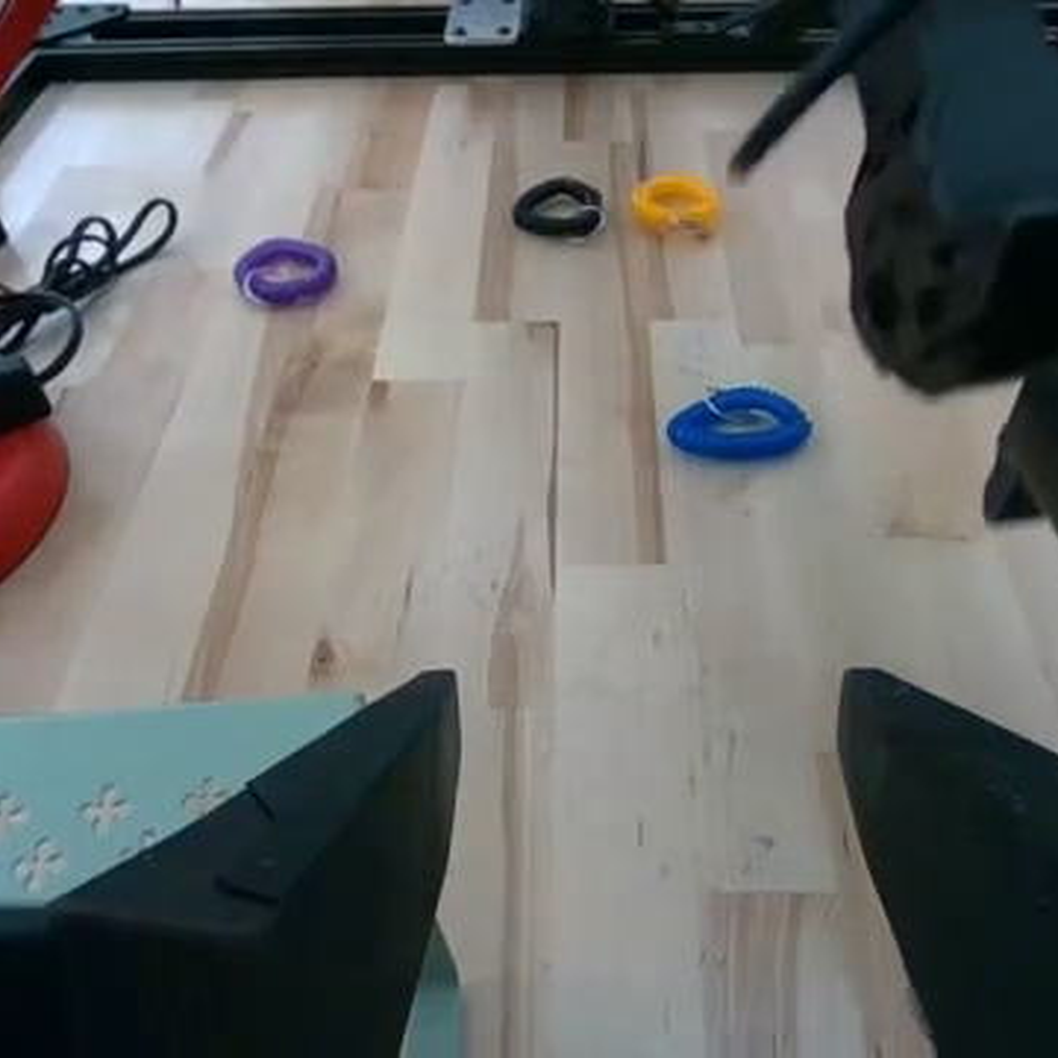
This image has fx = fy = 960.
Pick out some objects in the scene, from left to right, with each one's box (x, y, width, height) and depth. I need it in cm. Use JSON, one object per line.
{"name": "purple spiral wristband", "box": [235, 238, 103, 68], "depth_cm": 49.3}
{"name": "black spiral wristband", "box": [511, 176, 94, 62], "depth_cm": 52.5}
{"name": "yellow spiral wristband", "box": [632, 173, 88, 62], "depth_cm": 54.0}
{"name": "blue spiral wristband", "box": [667, 388, 147, 73], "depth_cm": 41.9}

